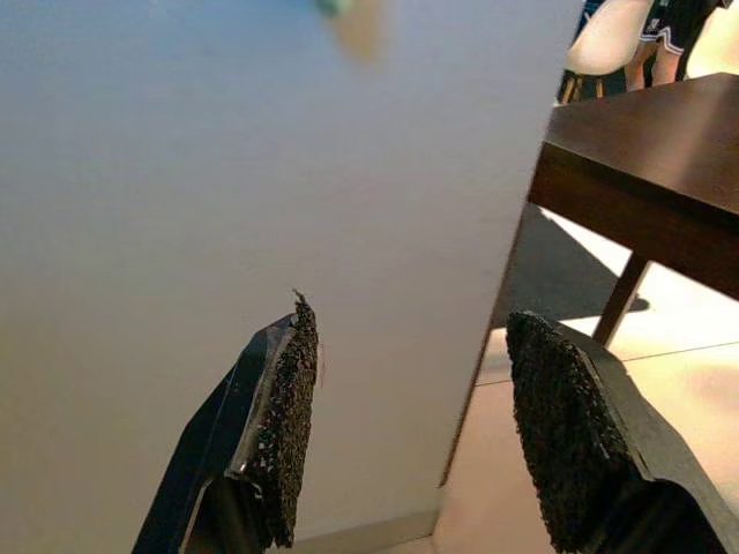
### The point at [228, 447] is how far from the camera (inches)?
approximately 3 in

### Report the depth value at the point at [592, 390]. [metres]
approximately 0.08 m

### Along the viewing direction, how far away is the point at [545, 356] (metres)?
approximately 0.09 m

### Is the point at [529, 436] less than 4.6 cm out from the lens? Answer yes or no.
no

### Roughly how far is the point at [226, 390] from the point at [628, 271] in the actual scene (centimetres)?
approximately 99 cm

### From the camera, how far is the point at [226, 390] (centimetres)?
approximately 8 cm

